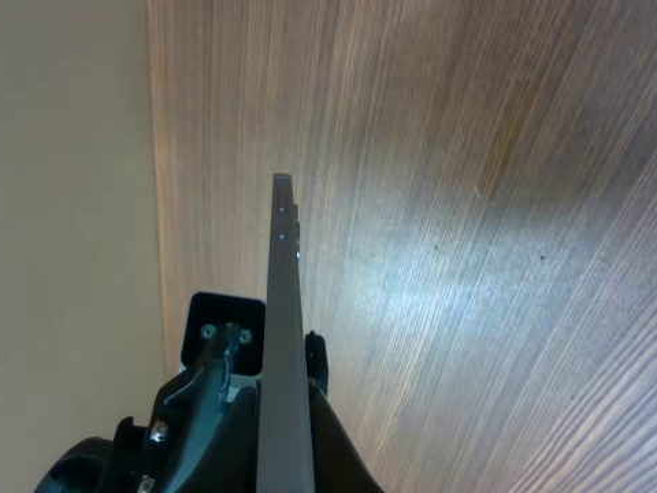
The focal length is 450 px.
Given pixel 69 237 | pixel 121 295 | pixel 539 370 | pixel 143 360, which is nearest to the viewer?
pixel 539 370

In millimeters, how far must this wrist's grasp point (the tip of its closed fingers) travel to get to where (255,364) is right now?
129

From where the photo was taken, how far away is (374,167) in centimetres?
39.6

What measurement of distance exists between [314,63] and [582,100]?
206 millimetres

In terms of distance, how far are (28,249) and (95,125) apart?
15.2cm

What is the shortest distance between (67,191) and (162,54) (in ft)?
0.60

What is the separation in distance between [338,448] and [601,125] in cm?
31.0

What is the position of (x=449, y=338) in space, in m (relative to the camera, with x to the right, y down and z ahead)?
(0.111, 0.086, 0.424)

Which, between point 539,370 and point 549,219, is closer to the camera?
point 549,219

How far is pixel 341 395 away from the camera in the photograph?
536mm

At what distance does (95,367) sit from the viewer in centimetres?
59.8

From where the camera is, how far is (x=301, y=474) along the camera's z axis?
0.07m

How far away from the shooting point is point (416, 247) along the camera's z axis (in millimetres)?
405

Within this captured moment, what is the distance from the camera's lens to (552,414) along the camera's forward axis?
1.311 ft

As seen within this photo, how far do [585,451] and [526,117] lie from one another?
286 mm

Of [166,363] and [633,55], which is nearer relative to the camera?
[633,55]

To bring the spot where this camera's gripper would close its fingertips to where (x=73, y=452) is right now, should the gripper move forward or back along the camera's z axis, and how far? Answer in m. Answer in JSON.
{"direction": "forward", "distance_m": 0.141}

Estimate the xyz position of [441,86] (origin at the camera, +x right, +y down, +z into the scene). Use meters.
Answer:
(0.083, -0.119, 0.341)

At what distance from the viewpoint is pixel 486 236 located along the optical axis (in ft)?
1.21

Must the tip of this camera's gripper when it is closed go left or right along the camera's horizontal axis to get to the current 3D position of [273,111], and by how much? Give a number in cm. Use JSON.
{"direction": "left", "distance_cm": 4.5}

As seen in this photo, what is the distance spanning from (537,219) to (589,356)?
4.63 inches

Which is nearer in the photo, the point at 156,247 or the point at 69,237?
the point at 69,237

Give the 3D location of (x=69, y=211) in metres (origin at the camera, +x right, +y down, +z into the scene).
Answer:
(-0.290, -0.039, 0.469)

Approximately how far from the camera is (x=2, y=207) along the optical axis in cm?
40.2

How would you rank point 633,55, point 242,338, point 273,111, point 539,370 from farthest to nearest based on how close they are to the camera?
1. point 273,111
2. point 539,370
3. point 633,55
4. point 242,338

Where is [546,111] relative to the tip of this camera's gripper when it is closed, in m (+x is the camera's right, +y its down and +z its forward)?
(0.156, -0.125, 0.218)

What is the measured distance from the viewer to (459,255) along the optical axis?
38.6cm
